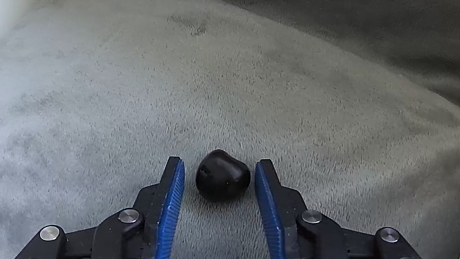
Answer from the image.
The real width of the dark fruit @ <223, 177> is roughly 2.4 cm.
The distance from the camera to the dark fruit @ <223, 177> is 11.3 cm.
